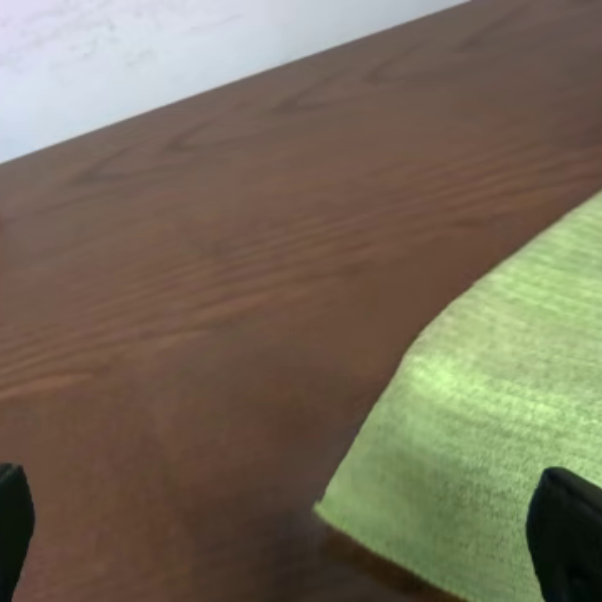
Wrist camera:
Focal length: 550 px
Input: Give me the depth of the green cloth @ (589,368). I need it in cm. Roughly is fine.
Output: 25
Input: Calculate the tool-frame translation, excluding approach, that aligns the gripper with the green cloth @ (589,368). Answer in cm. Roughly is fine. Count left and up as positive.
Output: [-15, -6]
